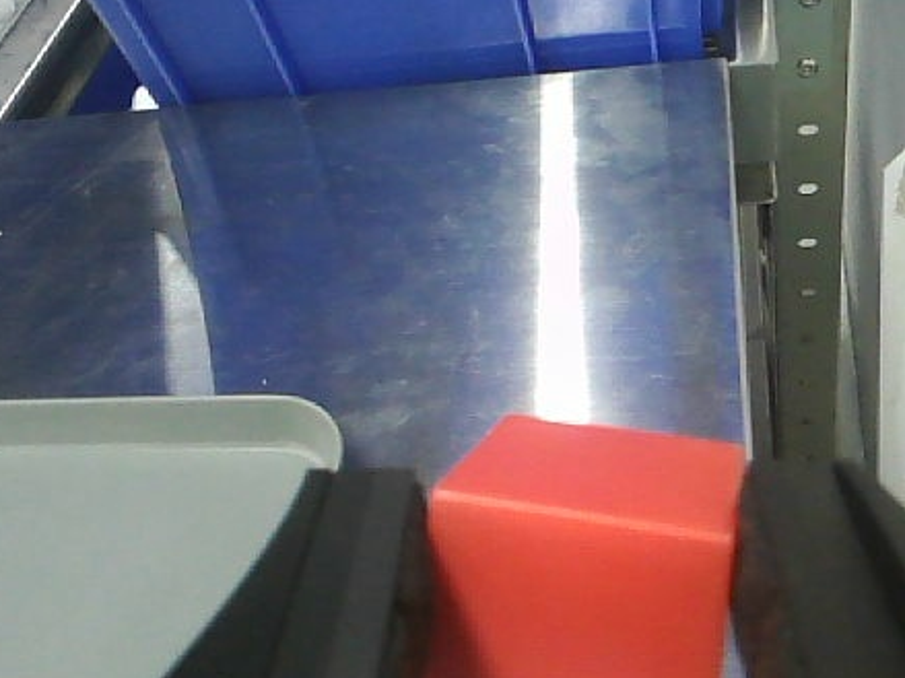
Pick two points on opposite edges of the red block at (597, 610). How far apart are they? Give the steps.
Real size ≈ 3.0 cm
Edge pixels: (440, 594), (723, 624)
Size in the image = √((723 − 440)² + (624 − 594)²) = 285 px
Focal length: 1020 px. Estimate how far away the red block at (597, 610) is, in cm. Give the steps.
Depth = focal length × real size ÷ size in the image = 1020 × 3.0 ÷ 285 = 10.7 cm
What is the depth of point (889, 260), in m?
0.804
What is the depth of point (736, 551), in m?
0.105
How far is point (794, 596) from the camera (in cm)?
9.1
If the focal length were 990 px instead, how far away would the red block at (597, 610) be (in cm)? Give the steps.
Depth = focal length × real size ÷ size in the image = 990 × 3.0 ÷ 285 = 10.4 cm
